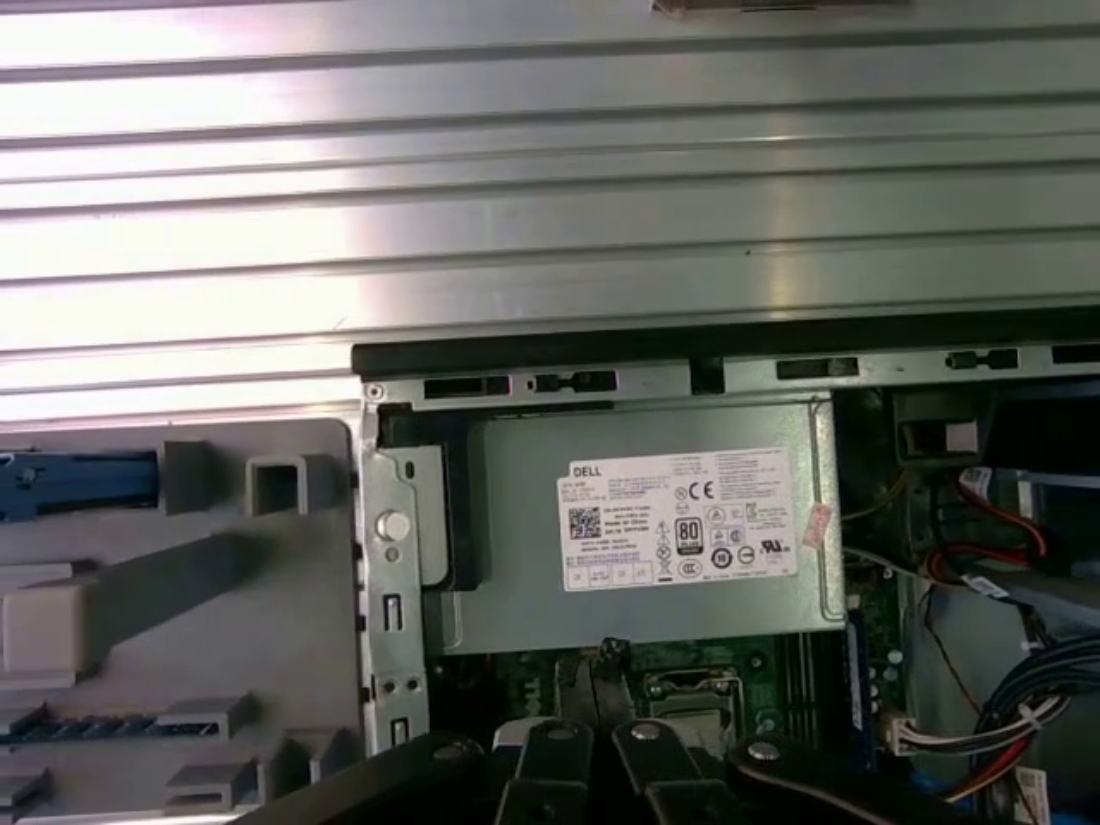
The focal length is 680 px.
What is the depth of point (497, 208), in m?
0.38
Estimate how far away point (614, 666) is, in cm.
16.1
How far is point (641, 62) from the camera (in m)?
0.39
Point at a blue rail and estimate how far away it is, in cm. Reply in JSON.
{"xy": [67, 480], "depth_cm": 27.1}
